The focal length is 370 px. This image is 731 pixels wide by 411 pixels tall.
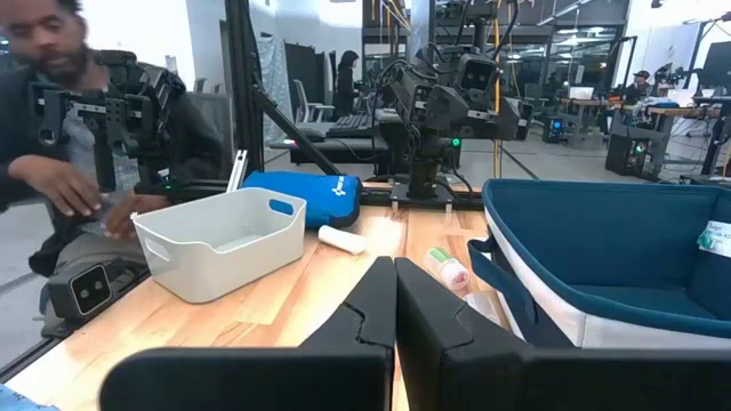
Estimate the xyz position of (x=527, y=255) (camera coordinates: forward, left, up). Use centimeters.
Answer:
(27.0, -12.0, -3.4)

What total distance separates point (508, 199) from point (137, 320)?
44.1 cm

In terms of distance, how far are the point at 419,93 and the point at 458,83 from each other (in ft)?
0.238

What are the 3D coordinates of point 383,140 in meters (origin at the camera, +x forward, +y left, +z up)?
(1.136, -0.061, 0.207)

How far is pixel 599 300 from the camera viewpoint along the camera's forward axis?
209mm

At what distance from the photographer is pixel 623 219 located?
1.450ft

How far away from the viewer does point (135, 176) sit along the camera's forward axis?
0.807m

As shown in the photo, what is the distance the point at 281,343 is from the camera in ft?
1.196

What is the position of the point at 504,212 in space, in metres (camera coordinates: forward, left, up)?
(0.450, -0.172, -0.005)

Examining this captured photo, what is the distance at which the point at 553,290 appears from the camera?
0.232 metres

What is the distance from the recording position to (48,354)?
1.135 feet

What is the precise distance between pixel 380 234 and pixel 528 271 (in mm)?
367

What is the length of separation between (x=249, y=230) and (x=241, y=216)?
28 mm

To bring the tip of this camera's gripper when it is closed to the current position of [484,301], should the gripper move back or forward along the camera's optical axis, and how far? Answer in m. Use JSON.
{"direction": "forward", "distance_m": 0.323}

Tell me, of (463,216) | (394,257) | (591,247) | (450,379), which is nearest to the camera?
(450,379)

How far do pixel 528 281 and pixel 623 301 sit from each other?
260 millimetres

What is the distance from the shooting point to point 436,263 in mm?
487

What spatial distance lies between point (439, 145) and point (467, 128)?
0.136 metres

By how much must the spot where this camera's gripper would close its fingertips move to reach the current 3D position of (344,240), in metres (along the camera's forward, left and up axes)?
(0.448, 0.039, -0.029)

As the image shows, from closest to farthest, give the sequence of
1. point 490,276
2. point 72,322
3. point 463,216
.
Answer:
point 490,276 < point 72,322 < point 463,216

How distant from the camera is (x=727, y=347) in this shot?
19.8 centimetres

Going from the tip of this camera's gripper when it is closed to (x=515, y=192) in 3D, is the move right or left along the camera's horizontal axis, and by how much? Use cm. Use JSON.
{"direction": "right", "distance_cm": 17.3}

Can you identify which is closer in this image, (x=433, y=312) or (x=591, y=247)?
(x=433, y=312)

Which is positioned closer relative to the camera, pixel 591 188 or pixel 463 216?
pixel 591 188

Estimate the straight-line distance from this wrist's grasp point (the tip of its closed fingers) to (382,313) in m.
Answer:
0.039

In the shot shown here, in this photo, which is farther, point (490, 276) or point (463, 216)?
point (463, 216)

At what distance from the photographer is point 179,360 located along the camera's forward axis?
34 millimetres
